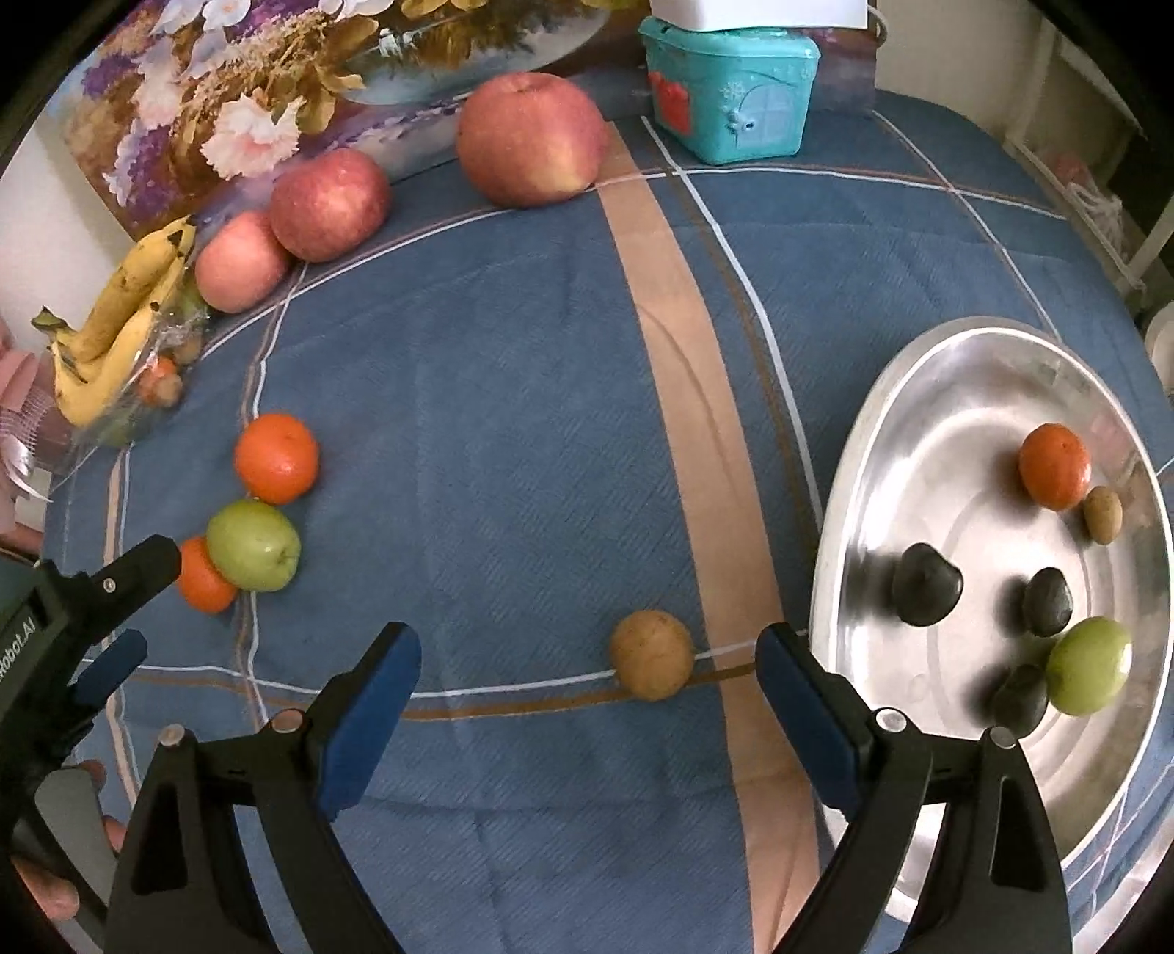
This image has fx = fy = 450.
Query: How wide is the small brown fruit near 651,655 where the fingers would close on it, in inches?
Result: Probably around 0.9 in.
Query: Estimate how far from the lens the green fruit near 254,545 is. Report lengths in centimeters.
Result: I'd say 14.1 cm.
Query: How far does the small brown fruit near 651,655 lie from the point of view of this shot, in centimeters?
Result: Close to 11.6 cm.
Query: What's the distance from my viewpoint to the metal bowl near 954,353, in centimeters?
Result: Depth: 11.4 cm.
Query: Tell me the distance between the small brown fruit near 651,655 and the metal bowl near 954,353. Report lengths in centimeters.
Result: About 14.8 cm.
